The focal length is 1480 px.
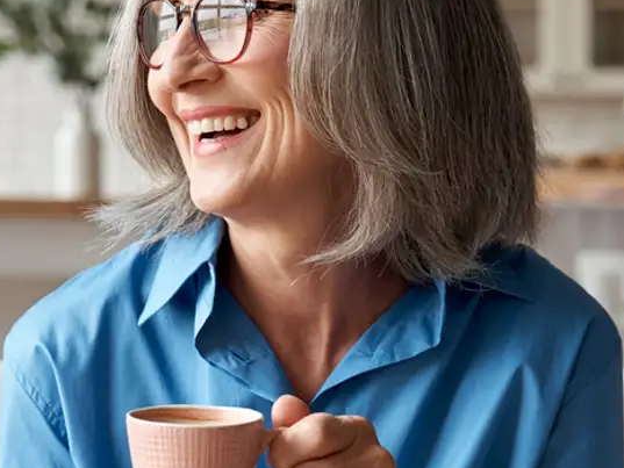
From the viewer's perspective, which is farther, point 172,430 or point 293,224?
point 293,224

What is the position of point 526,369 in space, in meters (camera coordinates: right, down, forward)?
(0.15, 0.09, 1.02)

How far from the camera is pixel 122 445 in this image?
3.44ft

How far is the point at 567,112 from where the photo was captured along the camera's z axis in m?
5.45

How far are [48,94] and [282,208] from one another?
4.57m

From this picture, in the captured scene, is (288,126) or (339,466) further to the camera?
(288,126)

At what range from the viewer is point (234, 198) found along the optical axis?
3.20 feet

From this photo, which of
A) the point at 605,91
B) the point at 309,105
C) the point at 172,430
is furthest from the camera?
the point at 605,91

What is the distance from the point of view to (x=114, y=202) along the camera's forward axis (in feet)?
3.99

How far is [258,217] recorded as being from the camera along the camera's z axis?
1.01 meters

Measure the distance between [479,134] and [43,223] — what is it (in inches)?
98.2

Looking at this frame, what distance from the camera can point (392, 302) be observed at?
1.10m

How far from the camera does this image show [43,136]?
5440mm

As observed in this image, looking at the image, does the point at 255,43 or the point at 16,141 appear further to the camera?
the point at 16,141

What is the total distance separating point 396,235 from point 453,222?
6cm

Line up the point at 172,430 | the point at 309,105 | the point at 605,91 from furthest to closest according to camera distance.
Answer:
the point at 605,91, the point at 309,105, the point at 172,430

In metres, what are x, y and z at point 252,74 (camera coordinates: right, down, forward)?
(-0.04, -0.11, 0.97)

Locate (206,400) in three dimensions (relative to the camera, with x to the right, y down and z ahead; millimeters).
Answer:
(-75, 117, 1039)

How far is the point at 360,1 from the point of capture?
949 millimetres

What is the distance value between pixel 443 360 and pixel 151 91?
279 millimetres

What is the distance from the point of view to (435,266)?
1.06 m

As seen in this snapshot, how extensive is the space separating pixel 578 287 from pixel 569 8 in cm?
431

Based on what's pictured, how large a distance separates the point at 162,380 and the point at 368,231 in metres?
0.19
